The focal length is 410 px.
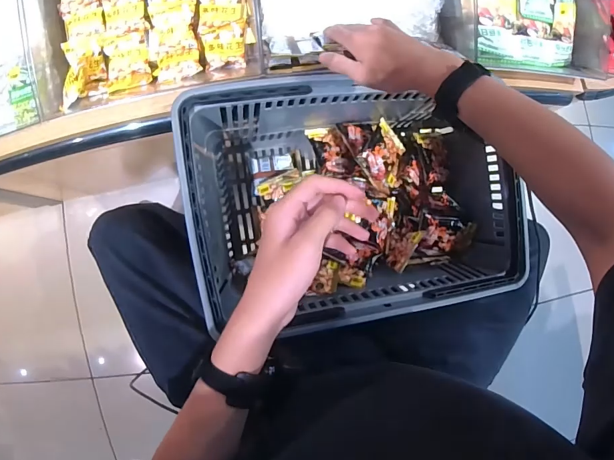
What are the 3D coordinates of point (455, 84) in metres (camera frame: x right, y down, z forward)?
(0.143, -0.143, 0.364)

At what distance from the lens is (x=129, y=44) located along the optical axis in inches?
20.49

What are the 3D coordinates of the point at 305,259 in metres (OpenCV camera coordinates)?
(-0.001, 0.024, 0.336)

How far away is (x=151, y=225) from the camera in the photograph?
0.556 meters

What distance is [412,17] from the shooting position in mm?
551

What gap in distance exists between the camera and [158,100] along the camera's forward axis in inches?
20.93

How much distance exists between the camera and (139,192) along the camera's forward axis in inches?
39.85

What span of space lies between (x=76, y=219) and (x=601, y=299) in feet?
3.819

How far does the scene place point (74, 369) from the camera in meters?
1.050

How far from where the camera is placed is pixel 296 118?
2.333ft

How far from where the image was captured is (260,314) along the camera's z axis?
13.16 inches

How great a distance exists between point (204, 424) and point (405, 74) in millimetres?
398

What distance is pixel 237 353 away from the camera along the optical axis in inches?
13.29

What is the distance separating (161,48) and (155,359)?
44.0 cm

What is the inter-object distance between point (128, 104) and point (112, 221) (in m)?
0.170

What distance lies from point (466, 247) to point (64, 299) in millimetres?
1052

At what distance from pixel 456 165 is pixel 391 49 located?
0.325m

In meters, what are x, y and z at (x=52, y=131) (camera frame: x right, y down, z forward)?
(-0.372, -0.154, 0.511)
